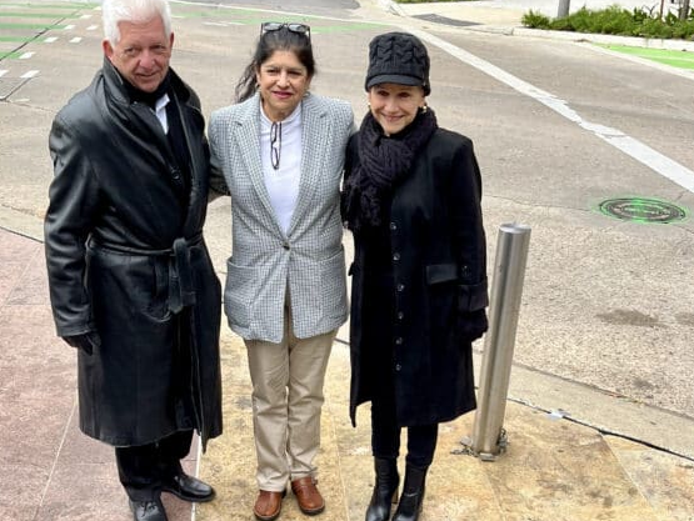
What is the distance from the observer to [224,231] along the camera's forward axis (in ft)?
21.8

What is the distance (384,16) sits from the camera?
2099 cm

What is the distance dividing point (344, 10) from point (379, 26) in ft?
12.0

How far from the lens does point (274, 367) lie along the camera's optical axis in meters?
3.20

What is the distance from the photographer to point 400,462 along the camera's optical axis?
384cm

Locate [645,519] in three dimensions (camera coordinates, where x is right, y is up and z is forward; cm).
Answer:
(121, -105, 345)

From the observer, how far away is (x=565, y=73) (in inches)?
549

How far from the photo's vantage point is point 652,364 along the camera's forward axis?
4.87 m

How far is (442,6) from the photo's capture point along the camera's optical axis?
73.9 ft

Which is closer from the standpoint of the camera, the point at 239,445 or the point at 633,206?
the point at 239,445

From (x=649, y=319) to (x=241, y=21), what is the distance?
1492 cm

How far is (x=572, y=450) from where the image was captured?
3899mm

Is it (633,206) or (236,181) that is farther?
(633,206)

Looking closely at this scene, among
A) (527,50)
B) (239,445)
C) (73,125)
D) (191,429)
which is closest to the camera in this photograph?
(73,125)

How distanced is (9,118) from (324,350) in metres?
7.76

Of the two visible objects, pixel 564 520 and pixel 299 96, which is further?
pixel 564 520

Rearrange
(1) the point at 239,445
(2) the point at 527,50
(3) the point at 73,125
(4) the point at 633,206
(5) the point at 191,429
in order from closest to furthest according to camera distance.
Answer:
(3) the point at 73,125 → (5) the point at 191,429 → (1) the point at 239,445 → (4) the point at 633,206 → (2) the point at 527,50

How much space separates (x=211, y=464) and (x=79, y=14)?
17.0 m

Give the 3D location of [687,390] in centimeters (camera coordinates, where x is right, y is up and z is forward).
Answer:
(183, -70, 460)

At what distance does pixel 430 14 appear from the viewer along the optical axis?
21150 mm

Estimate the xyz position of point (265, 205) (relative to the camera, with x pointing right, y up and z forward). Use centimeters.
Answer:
(-29, 19, 295)

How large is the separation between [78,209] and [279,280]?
749mm

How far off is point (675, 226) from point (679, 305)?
1616 mm
